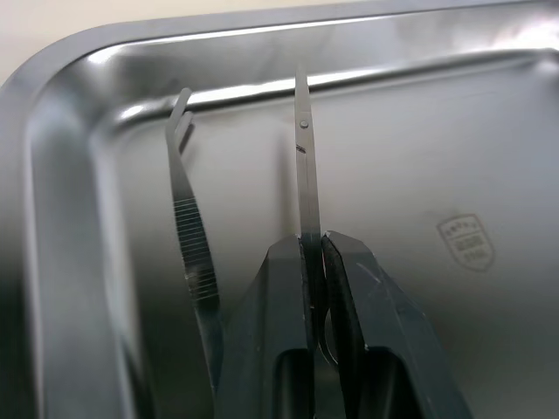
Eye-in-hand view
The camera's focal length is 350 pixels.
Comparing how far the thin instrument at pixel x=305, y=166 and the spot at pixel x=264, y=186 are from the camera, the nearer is the thin instrument at pixel x=305, y=166.
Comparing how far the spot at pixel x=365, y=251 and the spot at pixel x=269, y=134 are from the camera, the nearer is the spot at pixel x=365, y=251.
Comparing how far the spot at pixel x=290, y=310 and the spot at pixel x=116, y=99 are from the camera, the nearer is the spot at pixel x=290, y=310.
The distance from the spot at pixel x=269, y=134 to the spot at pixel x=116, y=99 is 2.4 inches.
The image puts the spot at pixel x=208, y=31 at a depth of 5.0 inches.
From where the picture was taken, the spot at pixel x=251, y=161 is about 5.4 inches away.
